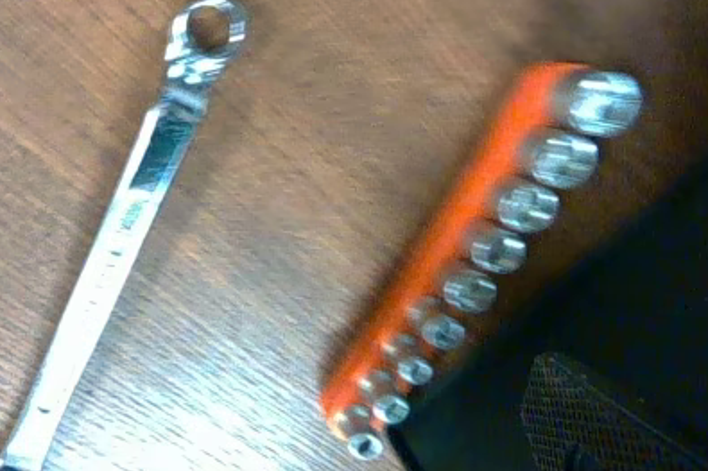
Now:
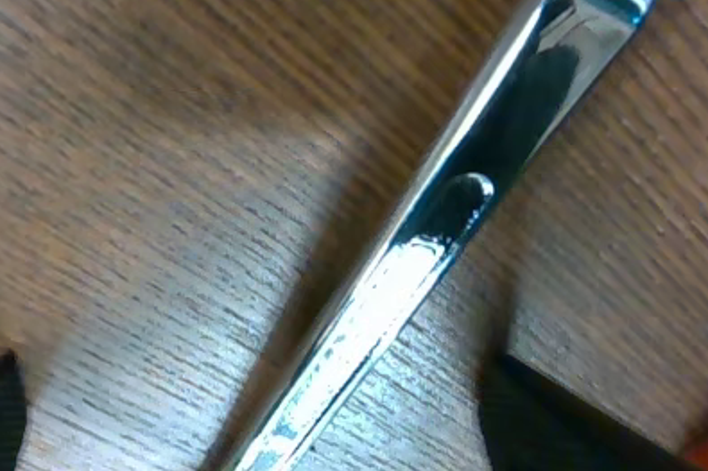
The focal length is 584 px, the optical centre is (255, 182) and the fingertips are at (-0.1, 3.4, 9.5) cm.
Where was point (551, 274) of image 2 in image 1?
[216, 263]
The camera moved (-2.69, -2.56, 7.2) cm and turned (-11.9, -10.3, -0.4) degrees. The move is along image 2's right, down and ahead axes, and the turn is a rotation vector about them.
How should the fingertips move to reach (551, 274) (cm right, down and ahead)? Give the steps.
Same point in image 1: (216, 263)
Lens distortion: small
With the camera's turn undone = (216, 263) rotated by (11.9, 10.3, 0.4) degrees = (321, 141)
Parallax in x = 321 − 551 = -230 px
Pixels from centre = 321 − 255 = 66 px
Depth = (focal length × move right − pixels from centre × move ahead) ÷ parallax = (584 × (-2.69) − 66 × 7.2) ÷ (-230) = (-1570.96 − 475.2) ÷ (-230) = -2046.16 ÷ (-230) = 8.9 cm
Right of the camera = (x − centre x) × depth ÷ focal length = (551 − 255) × 8.9 ÷ 584 = 4.5 cm
Down from the camera = (y − centre y) × depth ÷ focal length = (274 − 182) × 8.9 ÷ 584 = 1.4 cm
Offset = (right, down, depth) − fingertips = (4.5, 1.4, 8.9) − (-0.1, 3.4, 9.5) = (4.6, -2.0, -0.6) cm
Between the fingers? no
